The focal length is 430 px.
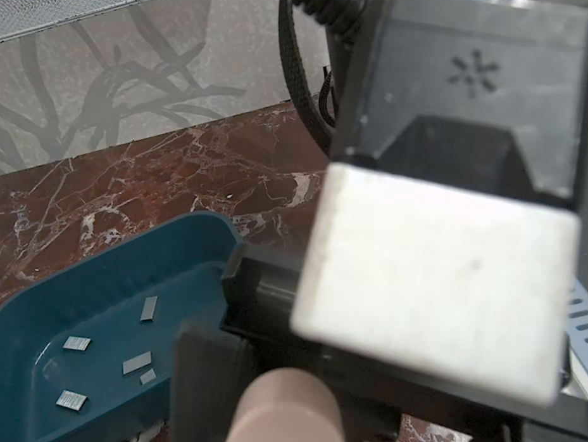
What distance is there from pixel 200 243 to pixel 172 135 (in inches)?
11.93

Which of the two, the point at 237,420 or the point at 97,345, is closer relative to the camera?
the point at 237,420

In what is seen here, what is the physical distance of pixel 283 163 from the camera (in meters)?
0.58

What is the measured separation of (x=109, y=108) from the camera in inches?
29.56

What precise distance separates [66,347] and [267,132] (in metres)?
0.38

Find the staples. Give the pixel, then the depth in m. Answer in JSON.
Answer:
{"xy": [72, 399], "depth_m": 0.382}

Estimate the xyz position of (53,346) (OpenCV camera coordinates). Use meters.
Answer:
(-0.243, 0.118, 0.429)

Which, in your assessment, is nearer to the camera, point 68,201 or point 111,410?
point 111,410

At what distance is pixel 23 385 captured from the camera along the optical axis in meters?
0.40

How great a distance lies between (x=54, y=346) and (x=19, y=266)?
0.17 metres

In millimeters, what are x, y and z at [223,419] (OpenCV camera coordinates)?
(-19, 49, 113)

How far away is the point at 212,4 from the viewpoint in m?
0.67

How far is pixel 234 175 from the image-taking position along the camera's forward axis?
1.920 ft

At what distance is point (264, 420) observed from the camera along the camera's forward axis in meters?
0.07

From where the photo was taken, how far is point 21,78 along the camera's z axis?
0.70m

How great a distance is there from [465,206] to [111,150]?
2.415 feet

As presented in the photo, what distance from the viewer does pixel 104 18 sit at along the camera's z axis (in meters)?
0.66
